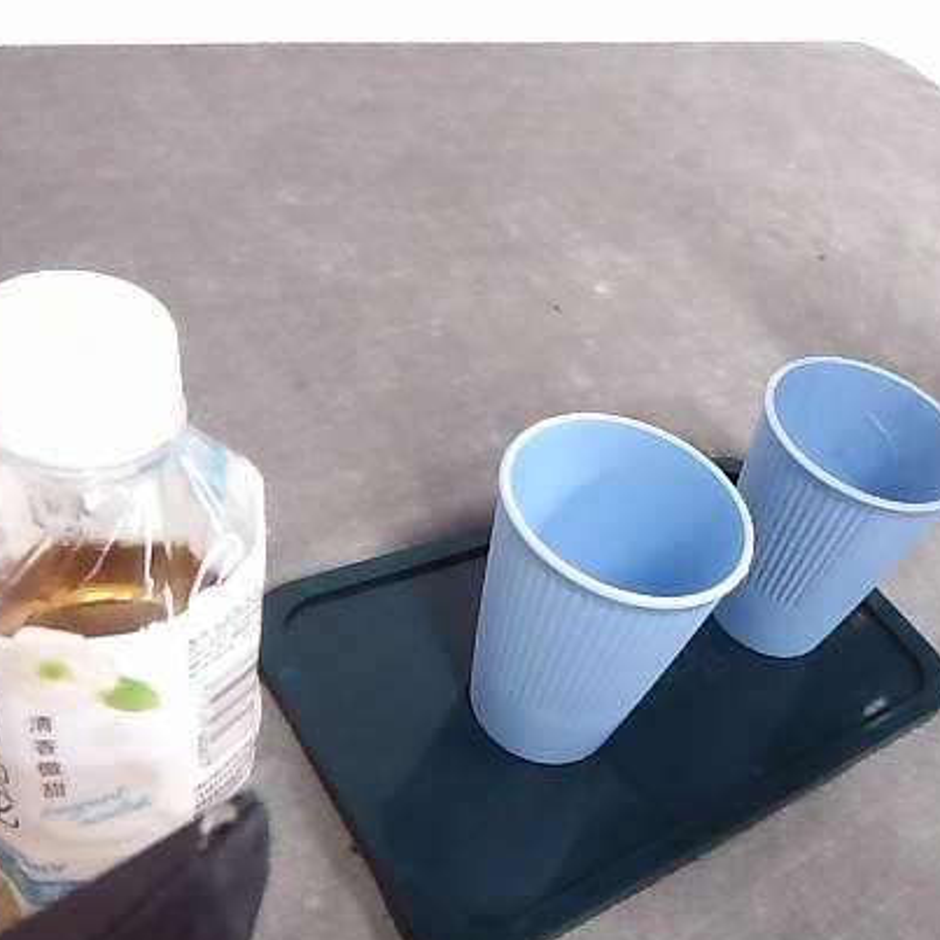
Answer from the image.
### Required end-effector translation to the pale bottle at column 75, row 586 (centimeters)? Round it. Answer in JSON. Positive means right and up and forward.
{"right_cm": -9, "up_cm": 0, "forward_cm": 6}

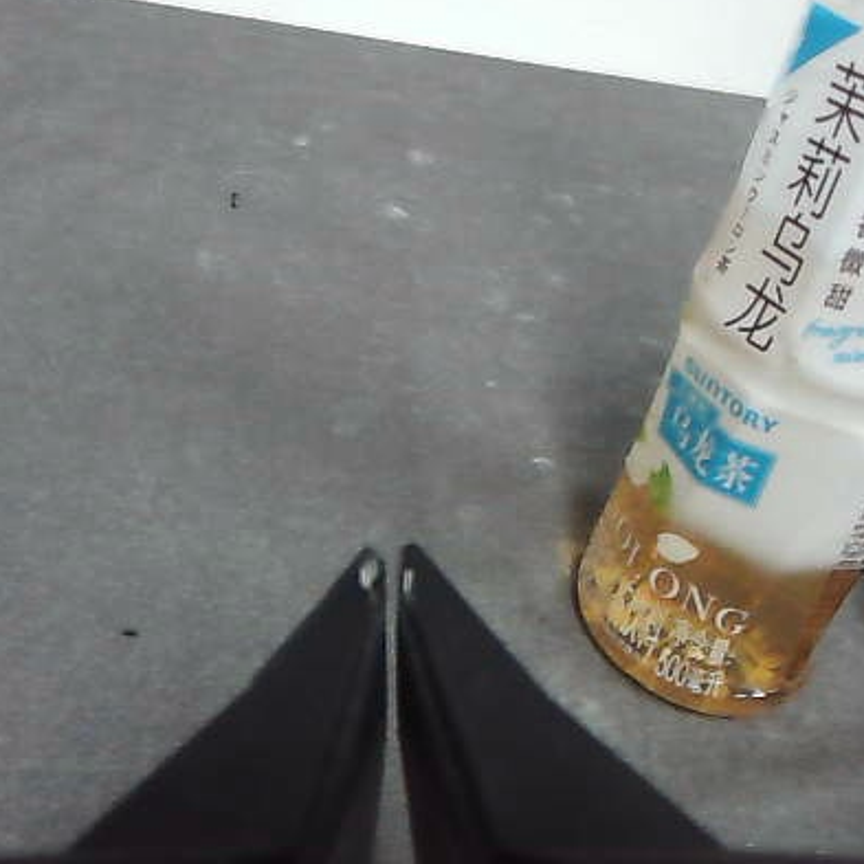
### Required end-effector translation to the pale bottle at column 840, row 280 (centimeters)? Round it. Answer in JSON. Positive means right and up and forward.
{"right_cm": 9, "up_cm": 1, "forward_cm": 8}

